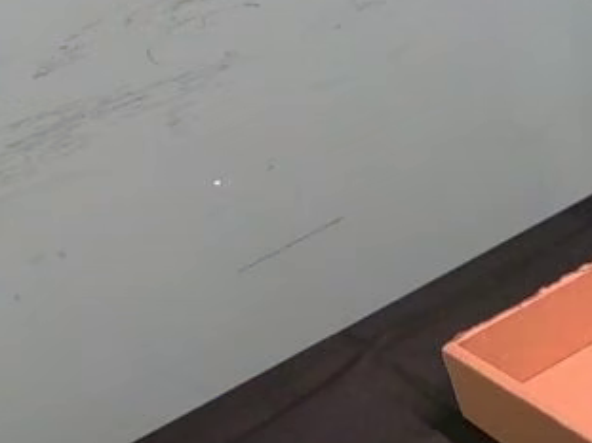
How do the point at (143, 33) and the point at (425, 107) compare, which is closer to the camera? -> The point at (143, 33)
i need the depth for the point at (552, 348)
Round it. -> 37 centimeters
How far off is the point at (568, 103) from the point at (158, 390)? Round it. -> 53 centimeters
